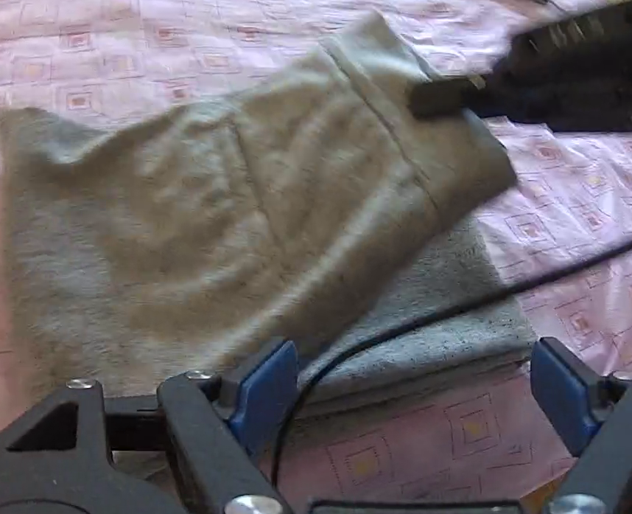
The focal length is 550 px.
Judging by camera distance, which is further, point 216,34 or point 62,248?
point 216,34

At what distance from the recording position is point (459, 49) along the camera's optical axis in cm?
53.6

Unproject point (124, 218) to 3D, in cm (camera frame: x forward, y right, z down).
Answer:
(30.4, -11.1, -2.0)

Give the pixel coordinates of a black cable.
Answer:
(487, 304)

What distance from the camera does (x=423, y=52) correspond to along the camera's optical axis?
512mm

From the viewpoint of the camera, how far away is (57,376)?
255mm

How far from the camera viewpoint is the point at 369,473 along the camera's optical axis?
291 millimetres

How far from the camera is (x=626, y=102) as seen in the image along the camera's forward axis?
6.83 inches

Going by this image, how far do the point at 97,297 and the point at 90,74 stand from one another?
198mm

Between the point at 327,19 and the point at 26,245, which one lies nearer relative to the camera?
the point at 26,245

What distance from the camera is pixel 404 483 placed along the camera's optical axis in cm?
29.2

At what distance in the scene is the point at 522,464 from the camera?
31.0 centimetres

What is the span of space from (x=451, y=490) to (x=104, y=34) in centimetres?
42.4

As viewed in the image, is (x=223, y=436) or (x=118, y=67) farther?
(x=118, y=67)

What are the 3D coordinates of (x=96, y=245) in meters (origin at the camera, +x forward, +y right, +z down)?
(0.294, -0.124, -0.005)

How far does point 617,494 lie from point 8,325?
0.298 m

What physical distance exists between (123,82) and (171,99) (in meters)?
0.042

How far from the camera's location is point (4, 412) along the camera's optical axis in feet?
0.817
